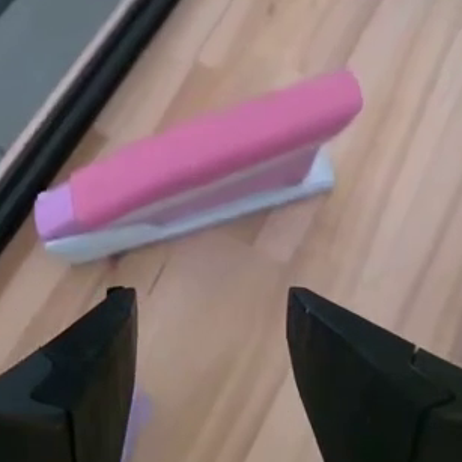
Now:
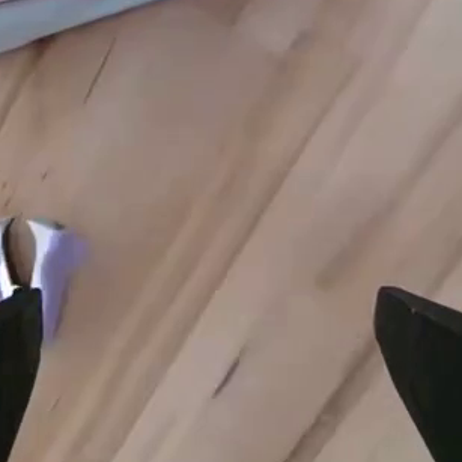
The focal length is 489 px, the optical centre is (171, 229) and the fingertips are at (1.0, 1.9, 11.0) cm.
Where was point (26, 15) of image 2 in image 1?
[113, 237]
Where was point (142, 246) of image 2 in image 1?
[195, 402]
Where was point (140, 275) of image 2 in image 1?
[195, 427]
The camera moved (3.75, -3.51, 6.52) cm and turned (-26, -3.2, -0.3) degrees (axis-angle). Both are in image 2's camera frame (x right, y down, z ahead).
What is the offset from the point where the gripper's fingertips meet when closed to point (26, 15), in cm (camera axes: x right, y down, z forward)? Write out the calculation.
In image 1: (113, 237)
Lens distortion: small
Corrected for the turn = (113, 237) rotated by (26, 3.2, 0.3) degrees = (137, 1)
Shift in x = 137 − 26 = 111 px
Pixels from centre = 137 − 171 = -34 px
Depth = (focal length × move right − pixels from centre × move ahead) / shift = (489 × 3.75 − (-34) × 6.52) / 111 = (1833.75 − (-221.68)) / 111 = 2055.43 / 111 = 18.5 cm
Right of the camera = (x − centre x) × depth / focal length = (26 − 171) × 18.5 / 489 = -5.5 cm
Down from the camera = (y − centre y) × depth / focal length = (15 − 229) × 18.5 / 489 = -8.1 cm
From the fingertips = (right, down, depth) − fingertips = (-5.5, -8.1, 18.5) − (1.0, 1.9, 11.0) = (-6.5, -10.0, 7.5) cm
Would the fingertips close on that exact spot? no
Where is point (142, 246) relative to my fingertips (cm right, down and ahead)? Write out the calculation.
In image 1: (195, 402)
Lens distortion: small
Corrected for the turn = (195, 402) rotated by (26, 3.2, 0.3) degrees = (221, 173)
Shift in x = 221 − 142 = 79 px
Pixels from centre = 221 − 171 = 50 px
Depth = (focal length × move right − pixels from centre × move ahead) / shift = (489 × 3.75 − 50 × 6.52) / 79 = (1833.75 − 326) / 79 = 1507.75 / 79 = 19.1 cm
Right of the camera = (x − centre x) × depth / focal length = (142 − 171) × 19.1 / 489 = -1.1 cm
Down from the camera = (y − centre y) × depth / focal length = (246 − 229) × 19.1 / 489 = 0.7 cm
From the fingertips = (right, down, depth) − fingertips = (-1.1, 0.7, 19.1) − (1.0, 1.9, 11.0) = (-2.1, -1.2, 8.1) cm
Would the fingertips close on that exact spot? no
